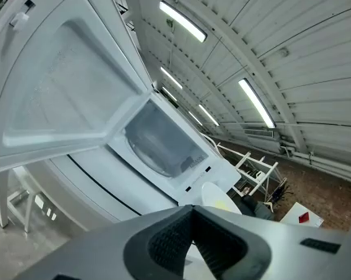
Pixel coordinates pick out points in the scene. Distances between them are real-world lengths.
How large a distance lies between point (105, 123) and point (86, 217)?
0.222m

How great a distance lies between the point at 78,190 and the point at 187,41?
351.4 cm

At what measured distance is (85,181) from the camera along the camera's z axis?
8.88 inches

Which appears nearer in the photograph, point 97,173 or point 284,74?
point 97,173

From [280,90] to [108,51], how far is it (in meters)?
2.588

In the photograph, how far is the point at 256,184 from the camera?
1985mm

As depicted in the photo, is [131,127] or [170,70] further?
[170,70]

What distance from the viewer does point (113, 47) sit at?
0.139m

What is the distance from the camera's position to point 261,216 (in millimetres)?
1462

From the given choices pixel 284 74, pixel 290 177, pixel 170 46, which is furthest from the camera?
pixel 170 46

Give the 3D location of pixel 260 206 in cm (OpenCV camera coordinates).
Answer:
(132.2, 105.3, 150.0)

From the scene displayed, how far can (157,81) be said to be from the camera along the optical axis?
400.4 centimetres

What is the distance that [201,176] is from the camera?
0.412 meters

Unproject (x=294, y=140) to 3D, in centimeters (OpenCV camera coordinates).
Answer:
(264.5, -1.8, 201.5)

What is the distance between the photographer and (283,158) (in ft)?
7.797

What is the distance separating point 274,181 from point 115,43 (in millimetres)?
3062

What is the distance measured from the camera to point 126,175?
364 mm

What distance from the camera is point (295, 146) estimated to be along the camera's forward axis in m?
1.990

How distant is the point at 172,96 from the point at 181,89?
1.304 feet

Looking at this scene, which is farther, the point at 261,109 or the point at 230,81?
the point at 230,81

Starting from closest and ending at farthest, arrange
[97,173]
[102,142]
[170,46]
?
[97,173] < [102,142] < [170,46]

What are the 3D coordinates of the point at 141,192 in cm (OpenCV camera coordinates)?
(-10.3, 15.6, 34.5)

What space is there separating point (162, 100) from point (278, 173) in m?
2.744
